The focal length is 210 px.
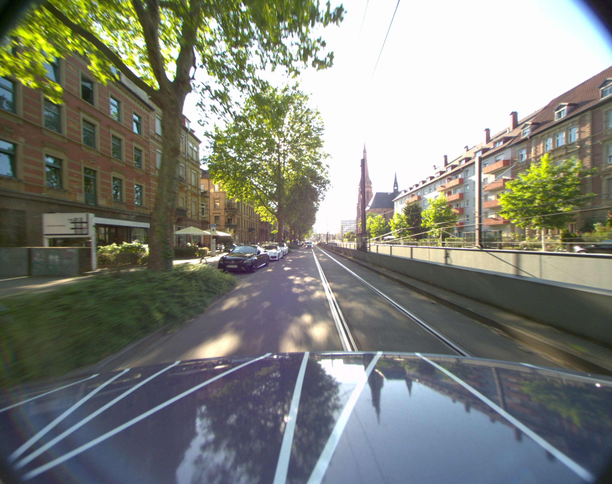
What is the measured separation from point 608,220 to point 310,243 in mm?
40926

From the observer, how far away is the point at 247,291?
7272 mm

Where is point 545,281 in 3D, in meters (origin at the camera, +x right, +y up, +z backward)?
(11.62, -1.82, -10.50)

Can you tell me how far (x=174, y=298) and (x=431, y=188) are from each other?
61606 millimetres

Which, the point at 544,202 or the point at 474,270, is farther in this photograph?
the point at 544,202

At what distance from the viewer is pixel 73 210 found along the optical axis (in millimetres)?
14733

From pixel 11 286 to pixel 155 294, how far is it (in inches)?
337

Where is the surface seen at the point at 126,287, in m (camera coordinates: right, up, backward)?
(-3.70, -0.88, -4.41)

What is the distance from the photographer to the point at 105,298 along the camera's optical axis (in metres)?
3.72

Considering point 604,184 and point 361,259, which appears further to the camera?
point 604,184

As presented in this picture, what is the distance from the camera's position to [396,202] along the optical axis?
2933 inches

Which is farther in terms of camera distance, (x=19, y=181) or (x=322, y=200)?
(x=322, y=200)

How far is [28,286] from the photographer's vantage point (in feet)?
26.6

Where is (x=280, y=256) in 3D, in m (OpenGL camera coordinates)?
(-2.36, -1.07, -19.30)

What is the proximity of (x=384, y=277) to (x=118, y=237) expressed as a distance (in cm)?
2209

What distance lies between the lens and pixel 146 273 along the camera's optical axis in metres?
5.72

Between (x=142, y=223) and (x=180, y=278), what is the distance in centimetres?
1904

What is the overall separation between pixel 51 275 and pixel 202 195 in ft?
80.7

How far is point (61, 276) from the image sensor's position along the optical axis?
9.43 metres

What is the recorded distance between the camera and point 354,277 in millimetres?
9655

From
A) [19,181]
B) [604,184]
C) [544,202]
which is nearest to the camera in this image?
[19,181]

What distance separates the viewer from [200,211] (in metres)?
31.3

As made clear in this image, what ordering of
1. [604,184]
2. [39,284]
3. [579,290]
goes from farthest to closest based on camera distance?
[604,184]
[579,290]
[39,284]
